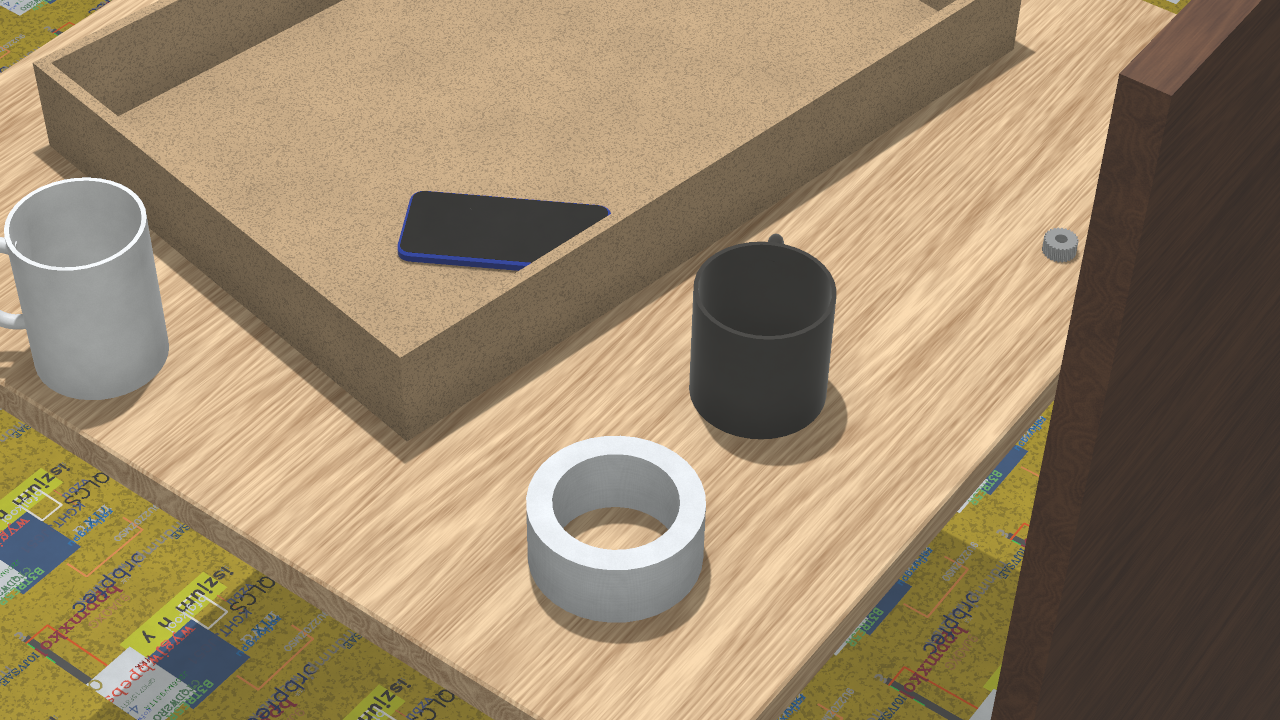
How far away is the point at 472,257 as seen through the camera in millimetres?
1606

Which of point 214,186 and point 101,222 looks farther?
point 214,186

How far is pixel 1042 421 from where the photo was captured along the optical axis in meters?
2.712

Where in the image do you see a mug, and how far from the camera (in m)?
(756, 367), 1.459 m

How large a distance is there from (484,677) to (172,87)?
0.596 m

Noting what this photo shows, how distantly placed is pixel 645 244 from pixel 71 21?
1861 mm

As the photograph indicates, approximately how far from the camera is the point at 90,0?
3256 millimetres

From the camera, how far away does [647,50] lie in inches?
70.28

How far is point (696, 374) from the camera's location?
4.928 ft

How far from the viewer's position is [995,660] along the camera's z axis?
8.088 feet

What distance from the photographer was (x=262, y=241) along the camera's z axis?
1519mm

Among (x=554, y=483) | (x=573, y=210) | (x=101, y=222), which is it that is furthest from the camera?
(x=573, y=210)

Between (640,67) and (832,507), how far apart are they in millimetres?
452

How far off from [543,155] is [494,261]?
0.125 meters

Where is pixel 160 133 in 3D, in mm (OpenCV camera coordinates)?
(-347, -164, 1707)

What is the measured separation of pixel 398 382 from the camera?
4.806ft

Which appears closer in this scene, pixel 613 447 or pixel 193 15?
pixel 613 447

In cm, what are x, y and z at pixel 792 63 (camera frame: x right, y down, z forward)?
(11.5, -22.3, 177.7)
